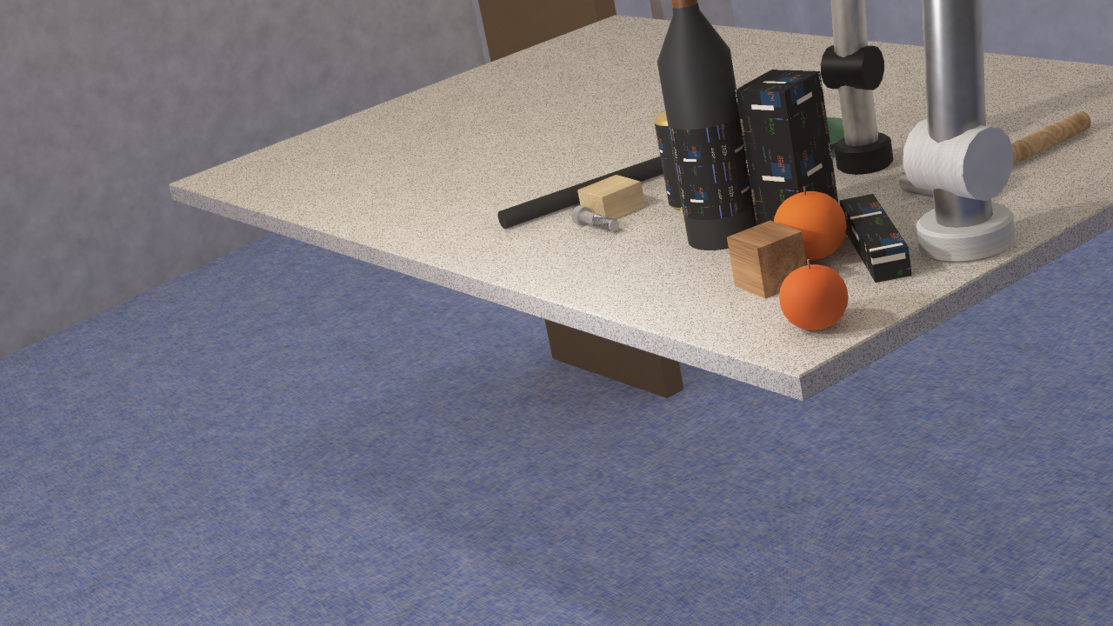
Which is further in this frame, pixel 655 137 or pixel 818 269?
pixel 655 137

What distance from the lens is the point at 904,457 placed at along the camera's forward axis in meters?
3.56

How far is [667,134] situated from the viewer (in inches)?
91.81

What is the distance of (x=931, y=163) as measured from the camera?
202.3 centimetres

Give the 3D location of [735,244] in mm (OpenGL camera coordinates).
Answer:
(202, 77, -2070)

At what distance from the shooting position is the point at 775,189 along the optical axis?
217.8 cm

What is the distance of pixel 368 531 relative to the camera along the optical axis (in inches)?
145.52

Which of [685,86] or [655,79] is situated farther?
[655,79]

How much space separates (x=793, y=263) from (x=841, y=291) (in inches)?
5.80

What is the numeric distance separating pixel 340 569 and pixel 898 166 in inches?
64.35

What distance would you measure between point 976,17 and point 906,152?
171 millimetres

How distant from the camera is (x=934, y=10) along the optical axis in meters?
1.97

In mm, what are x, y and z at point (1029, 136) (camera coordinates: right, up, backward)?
(597, 222, -2306)

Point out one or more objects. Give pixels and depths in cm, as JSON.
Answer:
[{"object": "bottle", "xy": [704, 129], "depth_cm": 216.1}, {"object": "cube", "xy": [765, 257], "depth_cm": 203.8}]

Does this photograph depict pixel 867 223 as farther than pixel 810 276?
Yes

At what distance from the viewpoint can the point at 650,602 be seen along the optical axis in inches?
127.73

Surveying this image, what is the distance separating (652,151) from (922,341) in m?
1.58

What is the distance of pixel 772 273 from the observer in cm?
204.8
